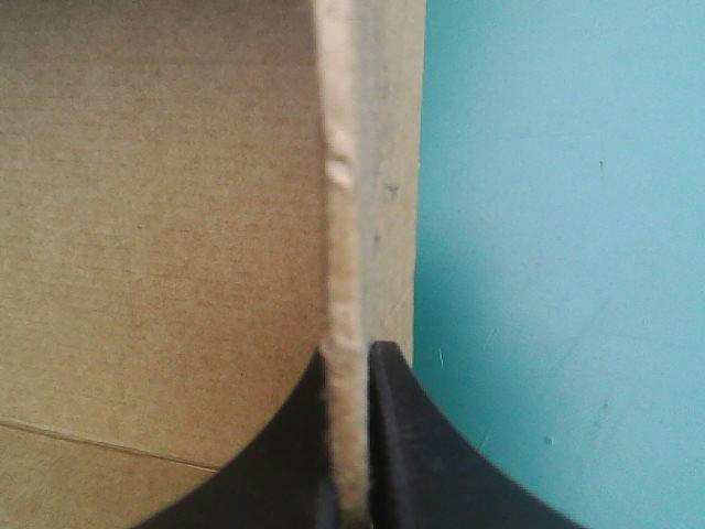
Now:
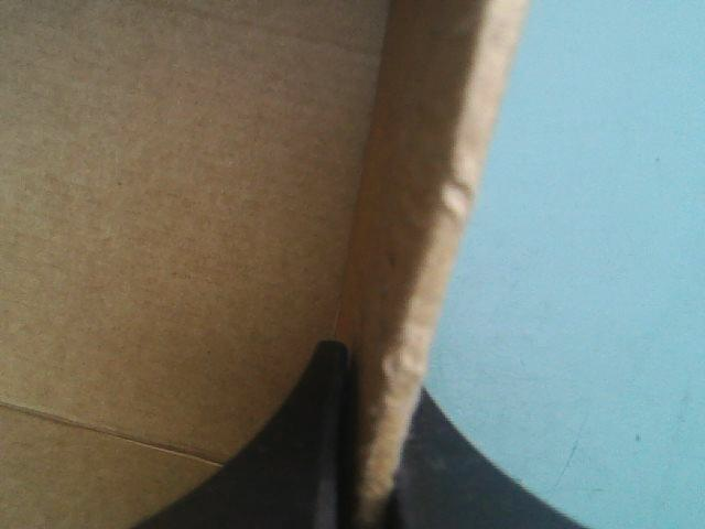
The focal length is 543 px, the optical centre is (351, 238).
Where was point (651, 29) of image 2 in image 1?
[566, 38]
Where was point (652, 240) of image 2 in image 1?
[551, 244]
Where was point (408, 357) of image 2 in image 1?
moved
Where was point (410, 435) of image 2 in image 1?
on the gripper
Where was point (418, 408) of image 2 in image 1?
on the gripper
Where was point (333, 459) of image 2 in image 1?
on the gripper
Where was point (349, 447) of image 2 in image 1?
on the gripper
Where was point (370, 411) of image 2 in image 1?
on the gripper
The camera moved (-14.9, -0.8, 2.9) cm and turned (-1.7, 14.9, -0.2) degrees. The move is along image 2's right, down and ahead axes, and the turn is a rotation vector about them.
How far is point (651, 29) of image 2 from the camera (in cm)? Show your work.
Same point in image 1: (566, 38)
Lens distortion: small
Without the rotation = (566, 38) rotated by (1.7, -14.9, 0.2) degrees = (417, 34)
Disparity in x = 417 − 651 = -234 px
Pixels from centre = 417 − 351 = 66 px
Depth = (focal length × move right − pixels from centre × move ahead) ÷ disparity = (543 × (-14.9) − 66 × 2.9) ÷ (-234) = (-8090.7 − 191.4) ÷ (-234) = -8282.1 ÷ (-234) = 35.4 cm
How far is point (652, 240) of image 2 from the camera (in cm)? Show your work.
Same point in image 1: (551, 244)
Lens distortion: small
Without the rotation = (551, 244) rotated by (1.7, -14.9, 0.2) degrees = (402, 228)
Disparity in x = 402 − 652 = -250 px
Pixels from centre = 402 − 351 = 51 px
Depth = (focal length × move right − pixels from centre × move ahead) ÷ disparity = (543 × (-14.9) − 51 × 2.9) ÷ (-250) = (-8090.7 − 147.9) ÷ (-250) = -8238.6 ÷ (-250) = 33.0 cm
